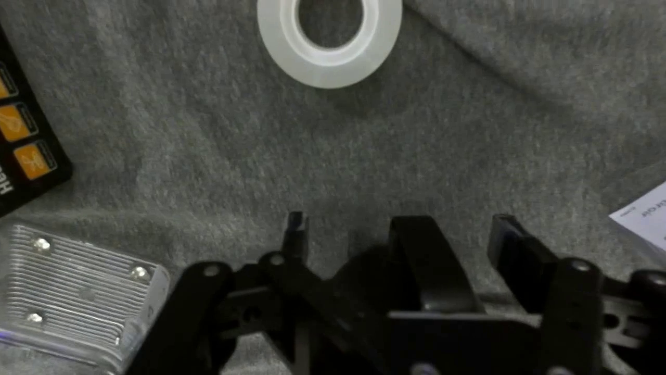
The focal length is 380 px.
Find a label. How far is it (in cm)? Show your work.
Location: (38, 164)
Endpoints: (21, 166), (49, 151)
Size in pixels = sqrt((49 - 21)^2 + (166 - 151)^2) = 32 px
Physical size: about 1.4 cm
Depth = focal length * physical size / size in pixels = 380 * 1.4 / 32 = 16.6 cm
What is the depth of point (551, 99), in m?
0.178
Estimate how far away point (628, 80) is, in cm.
17.5
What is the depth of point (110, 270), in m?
0.212
